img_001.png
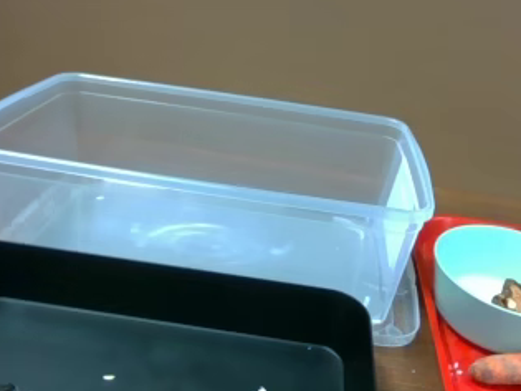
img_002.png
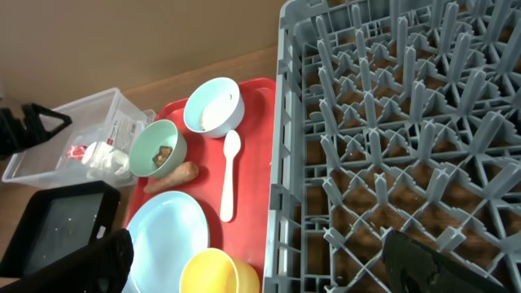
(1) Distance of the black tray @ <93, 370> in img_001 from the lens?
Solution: That's 31.9 centimeters.
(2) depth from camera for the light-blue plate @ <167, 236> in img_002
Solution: Estimated at 44.1 centimeters.
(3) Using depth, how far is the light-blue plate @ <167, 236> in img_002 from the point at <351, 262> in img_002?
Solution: Looks like 29.4 centimeters.
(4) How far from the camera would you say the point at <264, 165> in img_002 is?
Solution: I'd estimate 42.6 centimeters.
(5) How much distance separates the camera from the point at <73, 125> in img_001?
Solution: Its depth is about 50.8 centimeters.
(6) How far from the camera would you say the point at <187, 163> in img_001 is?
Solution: It's 52.1 centimeters away.
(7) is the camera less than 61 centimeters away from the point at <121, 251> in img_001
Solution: Yes.
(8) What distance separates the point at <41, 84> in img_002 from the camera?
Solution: It's 74.8 centimeters away.
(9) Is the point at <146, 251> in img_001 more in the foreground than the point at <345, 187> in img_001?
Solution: Yes.
